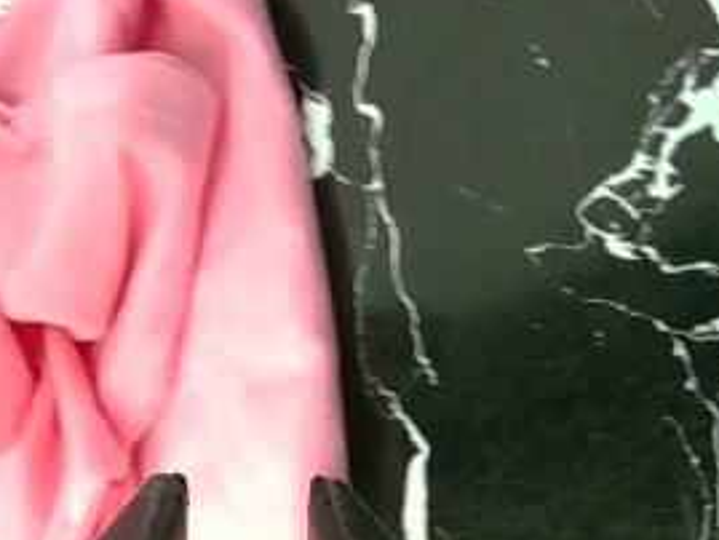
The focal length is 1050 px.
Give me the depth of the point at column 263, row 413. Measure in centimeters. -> It's 25 centimeters away.
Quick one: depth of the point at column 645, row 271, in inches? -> The point at column 645, row 271 sits about 8 inches away.
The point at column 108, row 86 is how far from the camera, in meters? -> About 0.27 meters from the camera.
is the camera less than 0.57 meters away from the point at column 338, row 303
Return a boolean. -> true
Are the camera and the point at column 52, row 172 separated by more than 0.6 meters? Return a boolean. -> false
